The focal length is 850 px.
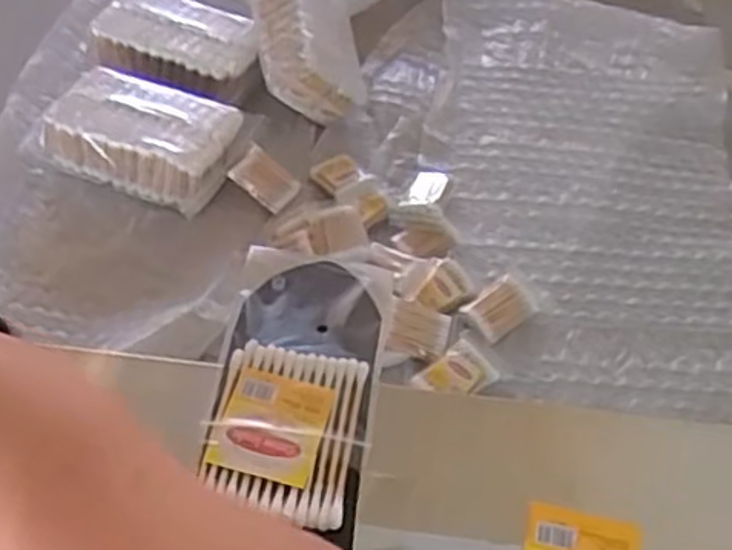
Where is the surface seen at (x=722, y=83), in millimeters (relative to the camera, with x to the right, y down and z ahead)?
(474, -254, 1127)

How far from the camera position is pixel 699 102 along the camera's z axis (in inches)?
42.70

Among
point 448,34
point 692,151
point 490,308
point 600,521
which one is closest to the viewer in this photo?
point 600,521

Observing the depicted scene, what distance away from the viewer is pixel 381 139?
3.474 feet

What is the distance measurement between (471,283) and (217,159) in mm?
317

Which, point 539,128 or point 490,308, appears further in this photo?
point 539,128

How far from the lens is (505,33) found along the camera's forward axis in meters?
1.177

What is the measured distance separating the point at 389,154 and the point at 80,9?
0.457 metres

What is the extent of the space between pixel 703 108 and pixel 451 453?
0.893m

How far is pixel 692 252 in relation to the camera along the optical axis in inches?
37.96

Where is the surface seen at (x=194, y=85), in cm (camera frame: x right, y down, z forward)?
(-20.7, -22.8, 103.2)

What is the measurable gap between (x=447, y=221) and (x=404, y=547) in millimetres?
673

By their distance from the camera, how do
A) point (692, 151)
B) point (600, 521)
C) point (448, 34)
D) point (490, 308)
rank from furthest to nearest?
point (448, 34), point (692, 151), point (490, 308), point (600, 521)

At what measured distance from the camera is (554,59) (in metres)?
1.157

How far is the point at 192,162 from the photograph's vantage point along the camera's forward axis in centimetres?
93.6

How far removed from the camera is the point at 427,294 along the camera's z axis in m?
0.896

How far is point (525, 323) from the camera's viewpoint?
89.7 centimetres

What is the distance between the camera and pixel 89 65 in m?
1.060

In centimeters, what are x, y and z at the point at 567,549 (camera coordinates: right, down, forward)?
(7.3, 9.9, 30.7)

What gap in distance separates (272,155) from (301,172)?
0.132 ft

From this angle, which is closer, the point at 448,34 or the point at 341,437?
the point at 341,437

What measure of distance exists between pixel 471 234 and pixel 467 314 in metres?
0.122

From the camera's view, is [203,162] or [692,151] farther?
[692,151]
